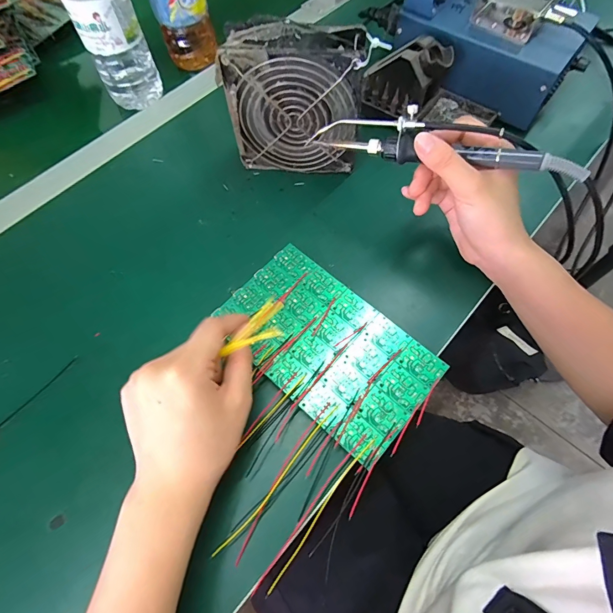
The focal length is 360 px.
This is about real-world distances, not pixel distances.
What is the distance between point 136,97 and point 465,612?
1.955ft

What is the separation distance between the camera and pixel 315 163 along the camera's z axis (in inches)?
14.99

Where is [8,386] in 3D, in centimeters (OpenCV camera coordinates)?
(-28.5, 7.6, 34.8)

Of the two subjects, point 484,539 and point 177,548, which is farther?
point 484,539

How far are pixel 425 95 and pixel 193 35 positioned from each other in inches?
12.08

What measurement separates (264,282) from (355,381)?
0.116m

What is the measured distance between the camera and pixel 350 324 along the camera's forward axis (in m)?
0.302

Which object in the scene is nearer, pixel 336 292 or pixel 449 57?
pixel 336 292

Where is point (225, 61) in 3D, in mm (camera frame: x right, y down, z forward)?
(-65, -196, 294)

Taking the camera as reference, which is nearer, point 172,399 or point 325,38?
point 172,399

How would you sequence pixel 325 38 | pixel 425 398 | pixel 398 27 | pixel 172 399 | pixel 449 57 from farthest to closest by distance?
pixel 398 27, pixel 449 57, pixel 325 38, pixel 425 398, pixel 172 399

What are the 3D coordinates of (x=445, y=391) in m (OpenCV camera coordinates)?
(0.400, 0.244, 1.023)

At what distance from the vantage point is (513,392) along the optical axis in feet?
3.318

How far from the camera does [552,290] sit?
11.44 inches

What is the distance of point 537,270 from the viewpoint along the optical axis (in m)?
0.288

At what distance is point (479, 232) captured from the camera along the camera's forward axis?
11.22 inches

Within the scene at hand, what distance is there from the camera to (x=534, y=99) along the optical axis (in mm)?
371

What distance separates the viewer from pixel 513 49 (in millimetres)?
359

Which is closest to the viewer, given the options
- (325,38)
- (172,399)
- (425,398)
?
(172,399)

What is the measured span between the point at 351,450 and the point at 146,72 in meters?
0.492

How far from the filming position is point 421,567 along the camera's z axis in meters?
0.336

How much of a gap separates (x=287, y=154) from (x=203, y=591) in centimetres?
37.2

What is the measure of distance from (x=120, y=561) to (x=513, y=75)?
52.2 centimetres
